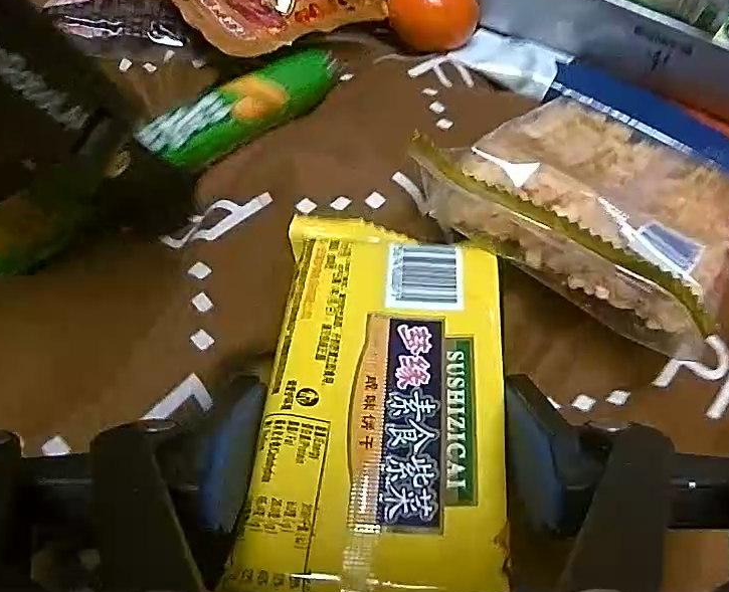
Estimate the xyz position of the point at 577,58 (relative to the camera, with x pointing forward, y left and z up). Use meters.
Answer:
(0.279, -0.085, 0.093)

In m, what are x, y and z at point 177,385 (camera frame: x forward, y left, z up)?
(0.155, 0.039, -0.019)

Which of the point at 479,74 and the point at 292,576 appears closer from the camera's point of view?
the point at 292,576

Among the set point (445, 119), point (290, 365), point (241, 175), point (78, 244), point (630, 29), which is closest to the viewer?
point (290, 365)

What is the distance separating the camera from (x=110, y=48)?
22.3 centimetres

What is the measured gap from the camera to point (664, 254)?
0.579 ft

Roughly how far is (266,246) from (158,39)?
0.092m

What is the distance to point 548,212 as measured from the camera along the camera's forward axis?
18.1cm

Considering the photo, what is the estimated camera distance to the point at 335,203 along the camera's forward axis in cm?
20.0

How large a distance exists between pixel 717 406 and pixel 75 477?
15.9cm

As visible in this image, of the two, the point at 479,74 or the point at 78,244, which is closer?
the point at 78,244

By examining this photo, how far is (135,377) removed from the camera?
0.497 feet

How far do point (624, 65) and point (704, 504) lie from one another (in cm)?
22.7

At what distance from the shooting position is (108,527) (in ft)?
0.237

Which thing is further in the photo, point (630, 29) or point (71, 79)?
point (630, 29)

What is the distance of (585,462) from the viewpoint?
0.340ft

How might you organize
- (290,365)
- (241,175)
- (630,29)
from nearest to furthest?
(290,365) → (241,175) → (630,29)

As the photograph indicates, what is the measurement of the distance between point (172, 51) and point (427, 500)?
169 millimetres

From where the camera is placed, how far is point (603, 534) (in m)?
0.072

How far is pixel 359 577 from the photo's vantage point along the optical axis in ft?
0.379

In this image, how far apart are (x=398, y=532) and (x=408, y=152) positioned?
125mm

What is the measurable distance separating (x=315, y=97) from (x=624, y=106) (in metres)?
0.118

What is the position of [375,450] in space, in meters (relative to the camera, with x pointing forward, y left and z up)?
(0.131, -0.002, -0.027)
